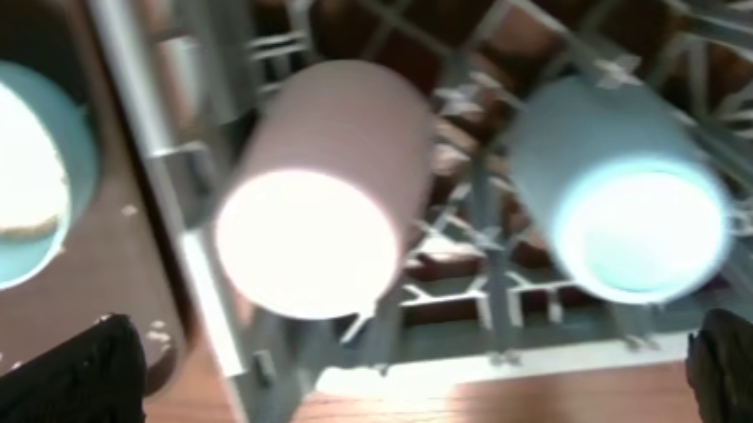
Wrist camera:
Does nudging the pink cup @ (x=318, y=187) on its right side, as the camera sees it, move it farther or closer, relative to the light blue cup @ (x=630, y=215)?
farther
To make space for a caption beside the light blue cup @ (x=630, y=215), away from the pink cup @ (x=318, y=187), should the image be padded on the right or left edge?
right
